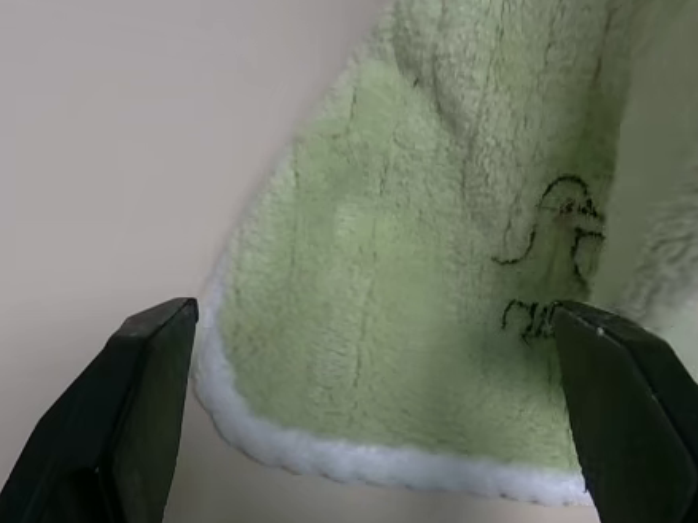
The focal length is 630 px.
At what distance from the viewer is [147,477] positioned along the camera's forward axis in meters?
0.086

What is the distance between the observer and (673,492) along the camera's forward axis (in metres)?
0.077

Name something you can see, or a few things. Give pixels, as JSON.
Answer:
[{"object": "towel", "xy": [395, 269]}]

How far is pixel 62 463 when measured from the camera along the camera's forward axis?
0.069 m

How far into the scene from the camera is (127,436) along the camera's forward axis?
3.06 inches

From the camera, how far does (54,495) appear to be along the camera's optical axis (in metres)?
0.066

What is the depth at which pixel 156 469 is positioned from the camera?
0.303 feet

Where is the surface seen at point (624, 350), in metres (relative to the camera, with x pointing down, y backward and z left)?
(0.013, -0.094, -0.040)

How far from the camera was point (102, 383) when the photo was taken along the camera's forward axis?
3.24 inches

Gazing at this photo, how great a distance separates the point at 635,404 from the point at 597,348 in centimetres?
1.5

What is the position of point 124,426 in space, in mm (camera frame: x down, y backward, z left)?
(21, -77, 28)

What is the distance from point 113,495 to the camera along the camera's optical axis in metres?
0.073
